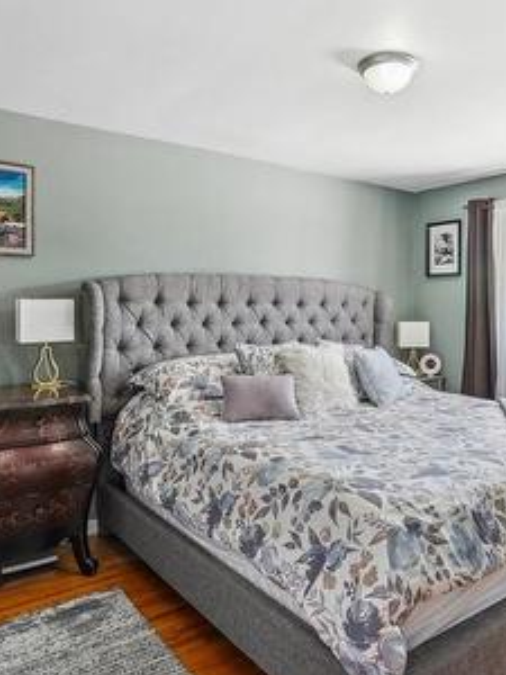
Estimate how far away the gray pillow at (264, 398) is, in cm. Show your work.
Endpoints: (222, 398), (296, 398)
Real span ≈ 37.4 cm
Span in the image = 296 - 222 = 74 px
Focal length ≈ 570 px
Distance from the camera = focal length · real span / span in the image = 570 · 37.4 / 74 = 288.1 cm
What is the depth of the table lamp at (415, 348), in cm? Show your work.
Endpoints: (414, 320), (414, 370)
Real span ≈ 40.0 cm
Span in the image = 370 - 320 = 50 px
Distance from the camera = focal length · real span / span in the image = 570 · 40.0 / 50 = 456.0 cm
